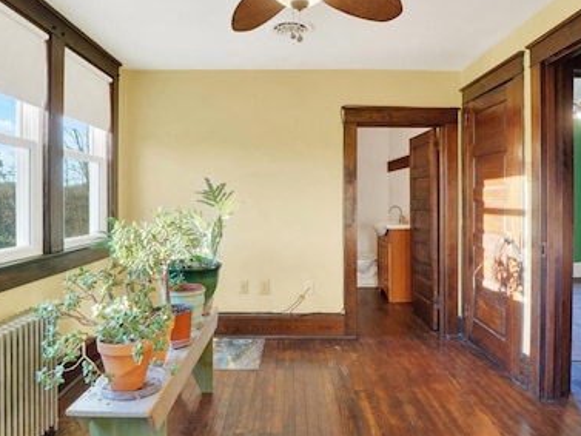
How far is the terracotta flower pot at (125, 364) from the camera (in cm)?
154.9
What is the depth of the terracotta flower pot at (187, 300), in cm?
218.8
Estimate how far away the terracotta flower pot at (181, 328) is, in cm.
200.0
